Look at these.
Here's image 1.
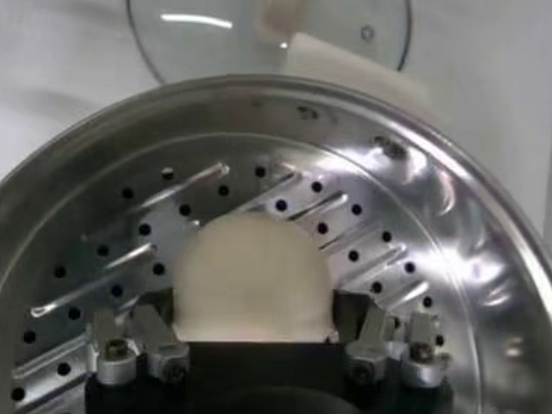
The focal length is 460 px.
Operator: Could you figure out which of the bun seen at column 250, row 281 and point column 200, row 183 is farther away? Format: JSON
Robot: {"result": "point column 200, row 183"}
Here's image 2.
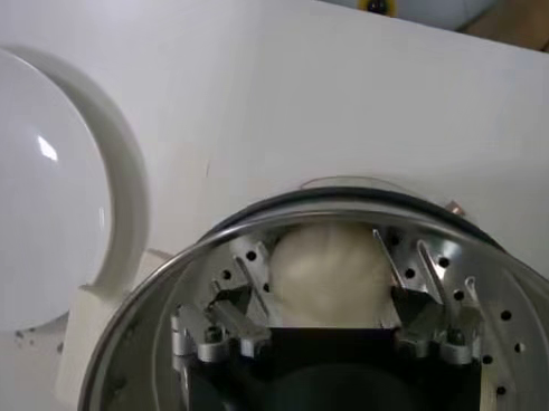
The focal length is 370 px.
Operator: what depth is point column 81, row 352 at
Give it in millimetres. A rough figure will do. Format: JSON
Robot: {"result_mm": 472}
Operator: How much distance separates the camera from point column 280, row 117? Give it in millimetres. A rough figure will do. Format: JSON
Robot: {"result_mm": 377}
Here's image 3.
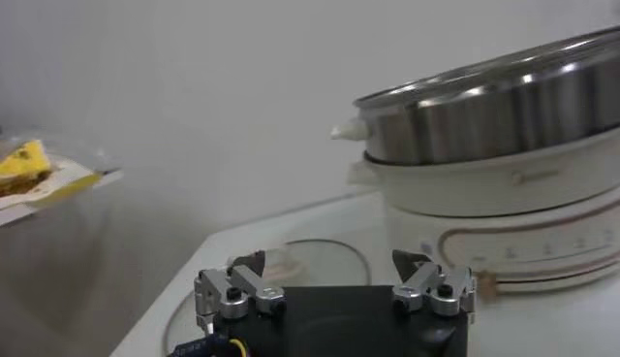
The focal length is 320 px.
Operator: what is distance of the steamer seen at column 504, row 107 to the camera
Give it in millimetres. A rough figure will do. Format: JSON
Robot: {"result_mm": 260}
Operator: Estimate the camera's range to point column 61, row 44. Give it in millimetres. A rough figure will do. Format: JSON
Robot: {"result_mm": 687}
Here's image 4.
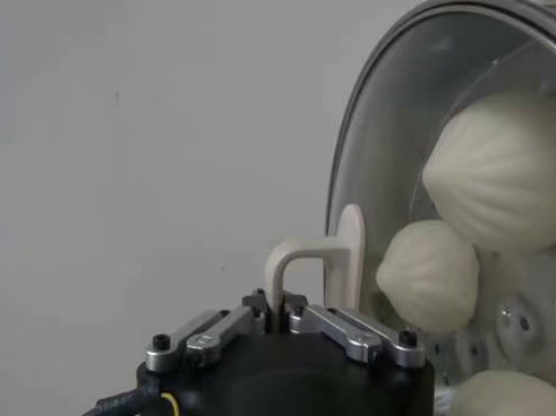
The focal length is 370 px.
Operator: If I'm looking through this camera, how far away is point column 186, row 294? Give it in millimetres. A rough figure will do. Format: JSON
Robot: {"result_mm": 493}
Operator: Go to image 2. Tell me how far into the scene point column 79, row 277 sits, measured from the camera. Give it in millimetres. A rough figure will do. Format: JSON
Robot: {"result_mm": 442}
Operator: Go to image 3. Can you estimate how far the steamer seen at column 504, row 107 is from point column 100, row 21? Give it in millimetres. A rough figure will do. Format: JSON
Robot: {"result_mm": 787}
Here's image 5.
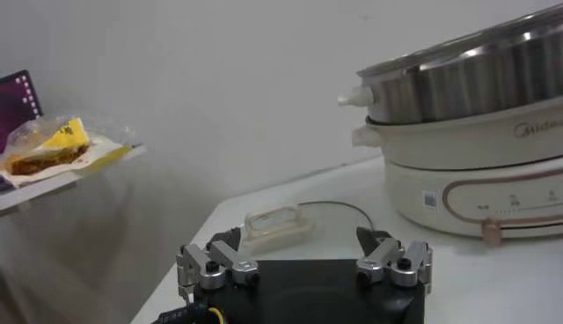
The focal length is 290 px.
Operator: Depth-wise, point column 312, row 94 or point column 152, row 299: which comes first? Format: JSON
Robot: {"result": "point column 152, row 299"}
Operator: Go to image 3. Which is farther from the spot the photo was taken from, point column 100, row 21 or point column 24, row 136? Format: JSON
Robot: {"result": "point column 100, row 21"}
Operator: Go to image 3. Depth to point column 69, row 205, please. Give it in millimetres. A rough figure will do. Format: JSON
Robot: {"result_mm": 796}
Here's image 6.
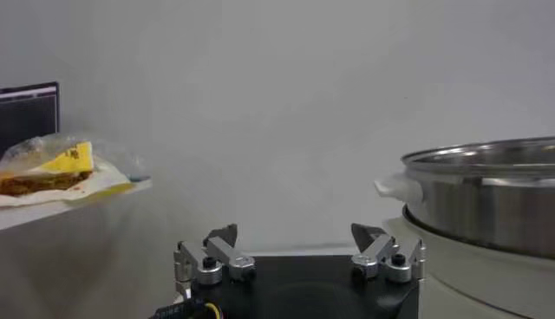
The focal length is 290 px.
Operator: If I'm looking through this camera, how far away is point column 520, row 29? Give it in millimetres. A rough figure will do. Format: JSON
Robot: {"result_mm": 567}
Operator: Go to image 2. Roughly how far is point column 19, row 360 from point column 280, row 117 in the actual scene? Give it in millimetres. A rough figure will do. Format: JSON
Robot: {"result_mm": 453}
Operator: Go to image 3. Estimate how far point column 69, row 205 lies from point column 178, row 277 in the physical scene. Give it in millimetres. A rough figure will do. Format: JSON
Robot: {"result_mm": 440}
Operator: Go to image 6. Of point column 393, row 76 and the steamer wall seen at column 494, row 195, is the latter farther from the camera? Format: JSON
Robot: {"result": false}
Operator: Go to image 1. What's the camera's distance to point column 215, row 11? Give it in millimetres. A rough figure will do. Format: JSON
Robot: {"result_mm": 427}
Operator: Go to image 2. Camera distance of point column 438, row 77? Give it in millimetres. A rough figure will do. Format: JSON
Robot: {"result_mm": 343}
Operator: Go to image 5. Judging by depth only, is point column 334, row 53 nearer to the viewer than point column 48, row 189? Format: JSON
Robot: {"result": false}
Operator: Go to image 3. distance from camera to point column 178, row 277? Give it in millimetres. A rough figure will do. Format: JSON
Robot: {"result_mm": 585}
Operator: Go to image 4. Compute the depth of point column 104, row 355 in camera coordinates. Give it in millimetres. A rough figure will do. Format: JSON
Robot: {"result_mm": 490}
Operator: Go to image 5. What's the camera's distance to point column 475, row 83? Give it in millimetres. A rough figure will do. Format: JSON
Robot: {"result_mm": 271}
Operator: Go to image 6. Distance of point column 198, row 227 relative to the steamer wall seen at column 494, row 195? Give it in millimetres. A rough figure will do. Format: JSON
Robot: {"result_mm": 642}
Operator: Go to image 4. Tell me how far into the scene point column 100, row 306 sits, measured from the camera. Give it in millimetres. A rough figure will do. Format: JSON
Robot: {"result_mm": 482}
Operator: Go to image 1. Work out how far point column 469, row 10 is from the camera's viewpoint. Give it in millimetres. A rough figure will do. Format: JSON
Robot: {"result_mm": 500}
